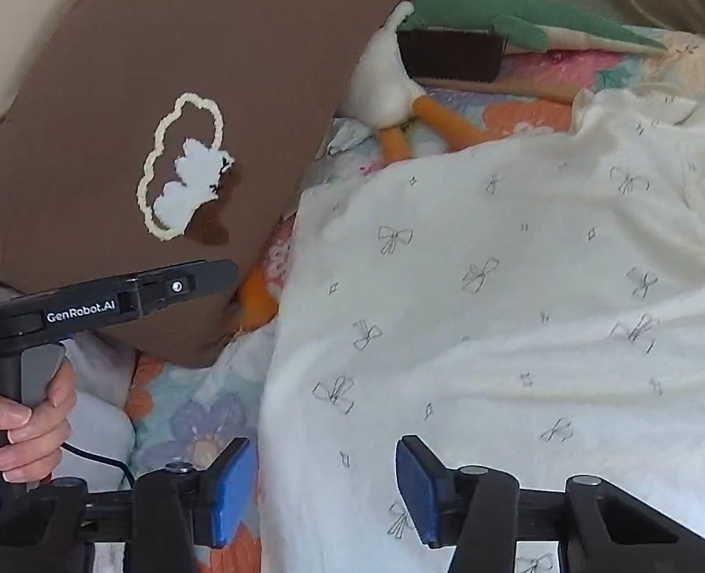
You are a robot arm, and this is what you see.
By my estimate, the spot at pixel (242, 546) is 37 centimetres from the camera.
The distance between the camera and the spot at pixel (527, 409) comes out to 34 centimetres.
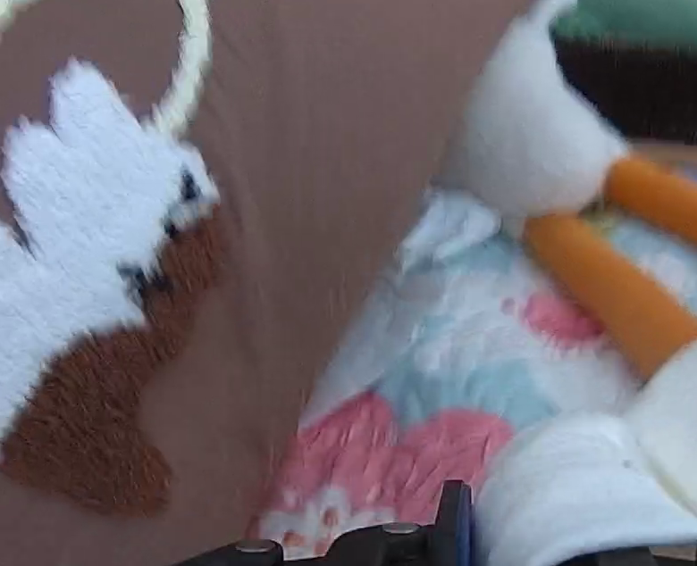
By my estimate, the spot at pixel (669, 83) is 38 centimetres from the camera.
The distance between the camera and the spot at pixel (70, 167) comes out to 16 centimetres.
